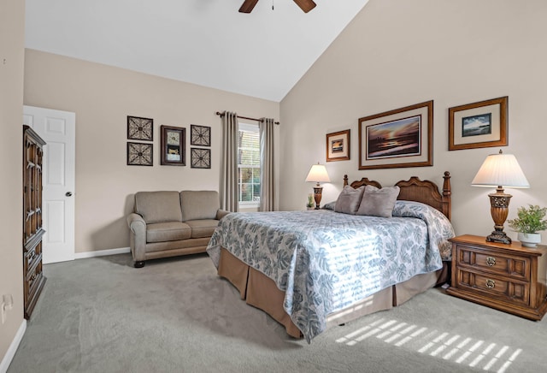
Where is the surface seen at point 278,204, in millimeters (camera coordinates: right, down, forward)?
(102, 400, 5809)

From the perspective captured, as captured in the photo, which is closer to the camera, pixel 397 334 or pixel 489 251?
pixel 397 334

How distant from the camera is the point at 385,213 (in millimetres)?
2971

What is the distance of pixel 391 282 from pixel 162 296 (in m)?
2.13

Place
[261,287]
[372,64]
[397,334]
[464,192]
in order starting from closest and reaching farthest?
[397,334]
[261,287]
[464,192]
[372,64]

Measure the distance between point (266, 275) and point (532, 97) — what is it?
2.97 m

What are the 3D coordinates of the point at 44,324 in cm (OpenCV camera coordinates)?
(-177, 107, 206)

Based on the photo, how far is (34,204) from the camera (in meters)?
2.58

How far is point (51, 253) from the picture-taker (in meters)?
3.63

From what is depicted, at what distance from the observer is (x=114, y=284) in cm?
289

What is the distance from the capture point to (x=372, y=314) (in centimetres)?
224

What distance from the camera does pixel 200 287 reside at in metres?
2.82

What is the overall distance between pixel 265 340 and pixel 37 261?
2.46 meters

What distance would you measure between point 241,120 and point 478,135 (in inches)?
151

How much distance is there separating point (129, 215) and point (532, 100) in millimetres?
5017

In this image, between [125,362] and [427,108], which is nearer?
[125,362]

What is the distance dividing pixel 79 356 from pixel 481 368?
2.48 metres

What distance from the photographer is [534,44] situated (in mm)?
2518

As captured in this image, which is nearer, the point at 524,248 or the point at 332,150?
the point at 524,248

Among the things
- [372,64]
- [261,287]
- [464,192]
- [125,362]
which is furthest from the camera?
[372,64]

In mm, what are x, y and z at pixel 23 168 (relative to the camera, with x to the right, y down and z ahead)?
(-1976, -145, 2111)

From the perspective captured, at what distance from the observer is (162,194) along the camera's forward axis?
4.32 meters

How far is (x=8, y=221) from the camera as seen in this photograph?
67.2 inches
